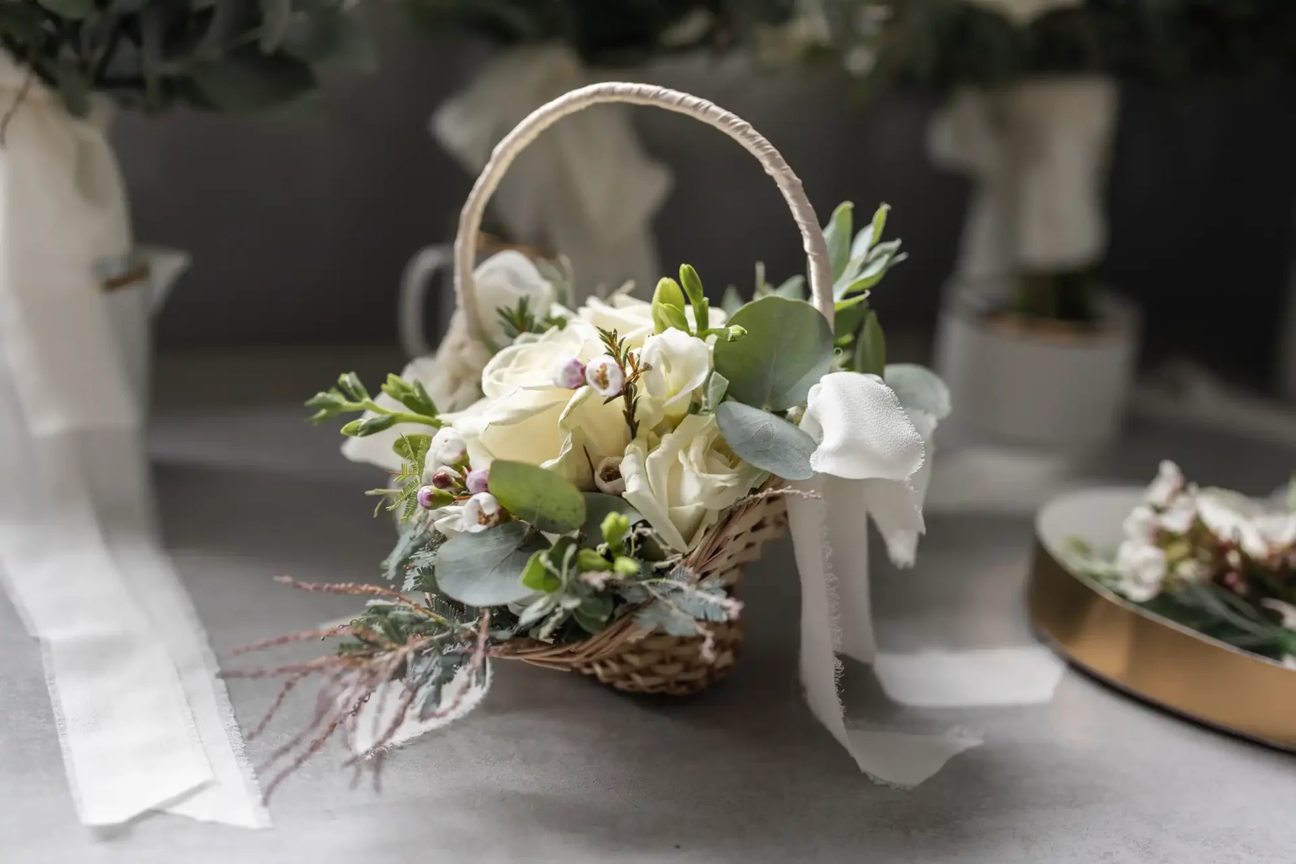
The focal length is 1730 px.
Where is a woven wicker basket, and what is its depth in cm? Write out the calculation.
Location: (740, 524)
Endpoints: (632, 88), (673, 694)
Apparent span = √((673 − 632)² + (694 − 88)²) = 607 px
True span ≈ 24.1 cm
Distance from the camera = focal length × true span ÷ apparent span = 1730 × 24.1 ÷ 607 = 68.7 cm
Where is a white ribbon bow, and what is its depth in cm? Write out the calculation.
Location: (839, 555)
Endpoints: (850, 372), (877, 780)
Apparent span = √((877 − 850)² + (780 − 372)²) = 409 px
True span ≈ 16.5 cm
Distance from the camera = focal length × true span ÷ apparent span = 1730 × 16.5 ÷ 409 = 69.8 cm
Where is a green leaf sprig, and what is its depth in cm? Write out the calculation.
Location: (366, 403)
Endpoints: (306, 403), (436, 407)
Apparent span = √((436 − 306)² + (407 − 403)²) = 130 px
True span ≈ 5.2 cm
Distance from the camera = focal length × true span ÷ apparent span = 1730 × 5.2 ÷ 130 = 69.2 cm
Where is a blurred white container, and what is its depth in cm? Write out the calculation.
Location: (1035, 374)
Endpoints: (936, 367), (1130, 385)
Apparent span = √((1130 − 936)² + (385 − 367)²) = 195 px
True span ≈ 11.7 cm
Distance from the camera = focal length × true span ÷ apparent span = 1730 × 11.7 ÷ 195 = 103.8 cm
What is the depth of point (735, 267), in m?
1.18
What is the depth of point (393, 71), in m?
1.07
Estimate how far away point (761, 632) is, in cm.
80.6
